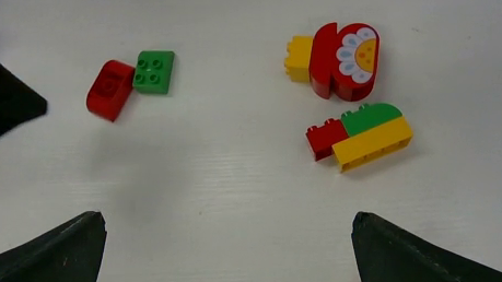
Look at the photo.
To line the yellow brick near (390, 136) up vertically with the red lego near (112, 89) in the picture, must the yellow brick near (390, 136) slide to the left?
Yes
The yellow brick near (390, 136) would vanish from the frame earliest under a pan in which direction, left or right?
Left
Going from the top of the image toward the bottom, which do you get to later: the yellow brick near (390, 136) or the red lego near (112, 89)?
The yellow brick
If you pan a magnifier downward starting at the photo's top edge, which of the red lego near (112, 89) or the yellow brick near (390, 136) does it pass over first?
The red lego
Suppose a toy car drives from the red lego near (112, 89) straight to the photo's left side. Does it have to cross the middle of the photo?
No
